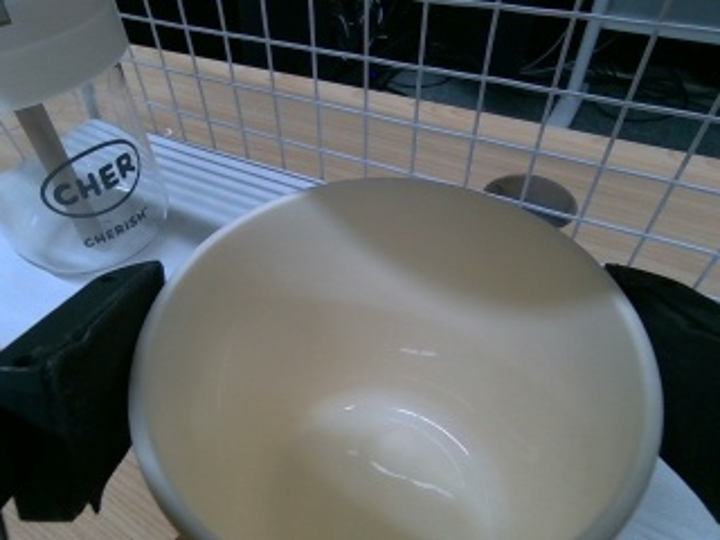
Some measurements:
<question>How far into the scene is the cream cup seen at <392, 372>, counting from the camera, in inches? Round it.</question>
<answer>5 inches</answer>
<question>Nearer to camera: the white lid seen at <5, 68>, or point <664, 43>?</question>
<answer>the white lid seen at <5, 68></answer>
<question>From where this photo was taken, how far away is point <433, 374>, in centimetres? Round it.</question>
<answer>12 centimetres</answer>
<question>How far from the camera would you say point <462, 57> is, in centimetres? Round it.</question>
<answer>169 centimetres</answer>
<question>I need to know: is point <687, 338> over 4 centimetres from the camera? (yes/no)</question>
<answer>yes</answer>
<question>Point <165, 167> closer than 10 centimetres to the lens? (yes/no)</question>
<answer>no</answer>
